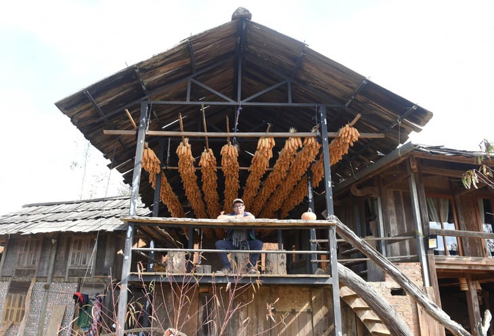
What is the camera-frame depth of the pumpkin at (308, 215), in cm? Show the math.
Opposite edges: (300, 216), (316, 216)
Actual size parallel to the image plane ~ 29.2 cm
Size in pixels = 316 - 300 = 16 px
Focal length ~ 380 px
Distance = focal length * actual size / size in pixels = 380 * 29.2 / 16 = 693.5 cm
